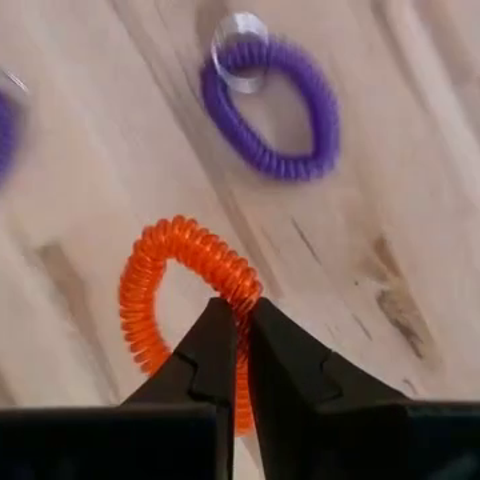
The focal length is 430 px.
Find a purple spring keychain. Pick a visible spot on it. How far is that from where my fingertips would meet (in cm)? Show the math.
Where the fingertips would meet: pixel (242, 315), depth ≈ 10.9 cm
Purple spring keychain: pixel (267, 54), depth ≈ 16.2 cm
Ahead = object depth - fingertip depth = 16.2 - 10.9 = 5.3 cm
Right of the fingertips ≈ 1.4 cm
Down from the fingertips ≈ -8.9 cm
Distance = √(ahead² + right² + down²) = √(5.3² + 1.4² + (-8.9)²) = 10.5 cm
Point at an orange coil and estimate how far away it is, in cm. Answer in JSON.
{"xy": [178, 240], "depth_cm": 11.3}
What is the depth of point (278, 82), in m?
0.166
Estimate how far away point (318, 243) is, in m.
0.172
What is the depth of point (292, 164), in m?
0.164
